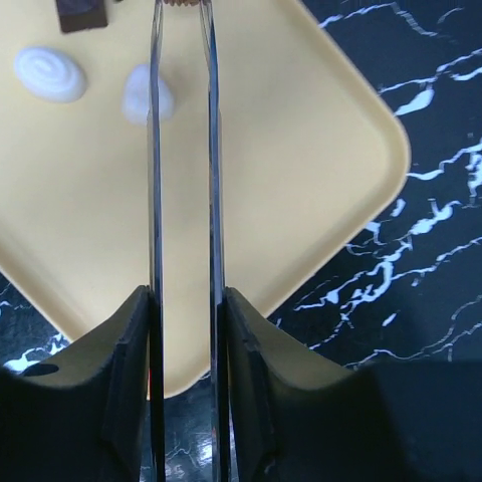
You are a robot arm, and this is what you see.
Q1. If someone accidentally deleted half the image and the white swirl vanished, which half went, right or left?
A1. left

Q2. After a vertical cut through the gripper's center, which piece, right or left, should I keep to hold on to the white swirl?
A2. left

